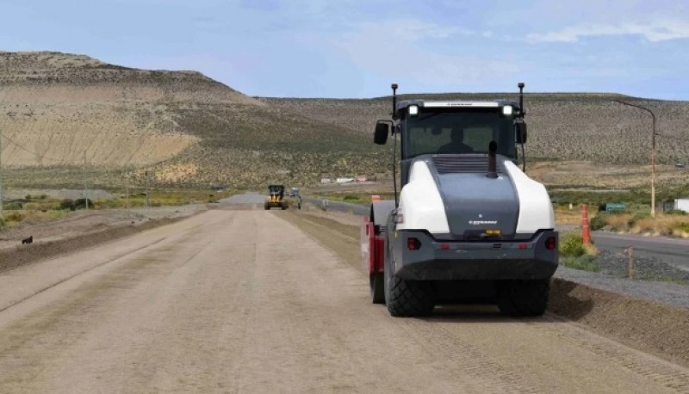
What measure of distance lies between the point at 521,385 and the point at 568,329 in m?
4.02

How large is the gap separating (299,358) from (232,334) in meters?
2.09

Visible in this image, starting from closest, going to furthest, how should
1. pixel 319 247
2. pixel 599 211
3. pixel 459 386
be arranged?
pixel 459 386 < pixel 319 247 < pixel 599 211

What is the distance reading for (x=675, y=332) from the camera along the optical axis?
12.2m

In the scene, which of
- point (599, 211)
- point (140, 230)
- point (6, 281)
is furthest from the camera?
point (599, 211)

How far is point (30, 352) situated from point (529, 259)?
6012 millimetres

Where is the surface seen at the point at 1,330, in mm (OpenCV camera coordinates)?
(-4437, 1731, 13164)

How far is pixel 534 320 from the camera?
45.6 feet

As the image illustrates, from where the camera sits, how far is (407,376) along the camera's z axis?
966 centimetres

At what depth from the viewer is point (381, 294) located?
52.1 feet

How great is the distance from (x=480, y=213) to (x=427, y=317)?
6.97 ft

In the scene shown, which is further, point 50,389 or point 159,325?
point 159,325

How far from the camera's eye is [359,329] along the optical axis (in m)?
13.1

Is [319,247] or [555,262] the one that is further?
[319,247]

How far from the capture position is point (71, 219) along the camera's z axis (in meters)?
63.9

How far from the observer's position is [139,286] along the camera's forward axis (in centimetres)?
1952

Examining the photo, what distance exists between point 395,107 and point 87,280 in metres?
9.03

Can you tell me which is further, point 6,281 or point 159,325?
point 6,281

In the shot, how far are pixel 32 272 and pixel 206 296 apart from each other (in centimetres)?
789

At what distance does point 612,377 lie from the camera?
9.58 metres

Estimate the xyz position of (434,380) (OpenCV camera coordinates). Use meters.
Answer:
(0.83, 1.70, 9.41)

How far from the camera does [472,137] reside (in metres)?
14.3

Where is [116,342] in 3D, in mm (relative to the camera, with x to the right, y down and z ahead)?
(-2683, 1719, 11992)
